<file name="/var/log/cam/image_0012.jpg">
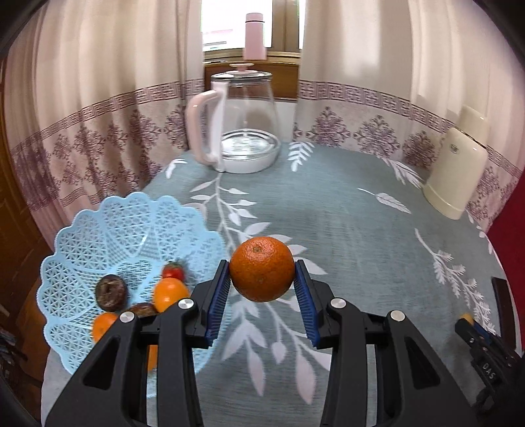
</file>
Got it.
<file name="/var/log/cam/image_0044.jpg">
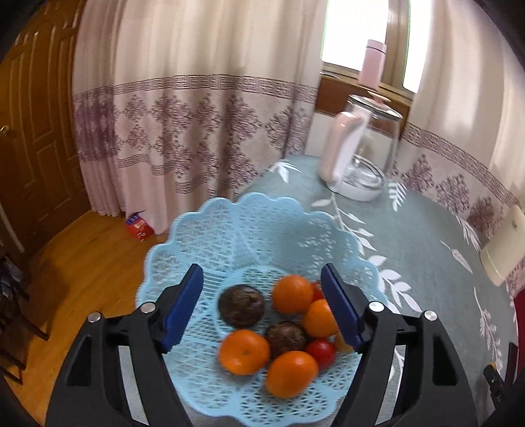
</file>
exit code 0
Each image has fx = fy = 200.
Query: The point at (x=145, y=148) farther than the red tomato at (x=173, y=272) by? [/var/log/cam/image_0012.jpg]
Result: Roughly 14.6 inches.
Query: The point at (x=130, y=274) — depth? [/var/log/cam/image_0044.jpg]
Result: Roughly 36.0 inches.
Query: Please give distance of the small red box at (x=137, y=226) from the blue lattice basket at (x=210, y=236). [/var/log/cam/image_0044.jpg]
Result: Roughly 44.8 inches.
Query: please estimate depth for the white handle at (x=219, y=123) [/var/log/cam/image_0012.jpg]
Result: Roughly 12.6 inches.
